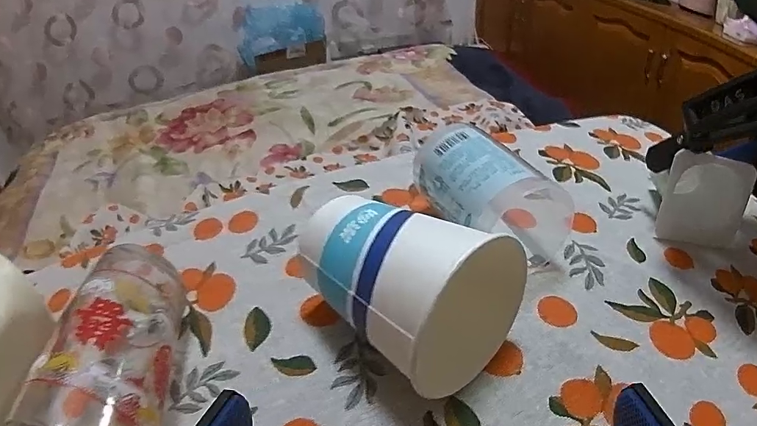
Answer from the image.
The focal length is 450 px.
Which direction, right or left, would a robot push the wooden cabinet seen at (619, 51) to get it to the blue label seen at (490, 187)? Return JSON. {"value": "left"}
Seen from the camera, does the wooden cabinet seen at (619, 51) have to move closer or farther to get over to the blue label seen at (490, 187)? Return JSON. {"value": "closer"}
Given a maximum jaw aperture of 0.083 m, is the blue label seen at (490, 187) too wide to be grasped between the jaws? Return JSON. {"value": false}
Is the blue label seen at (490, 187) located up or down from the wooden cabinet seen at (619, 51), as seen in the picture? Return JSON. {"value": "down"}
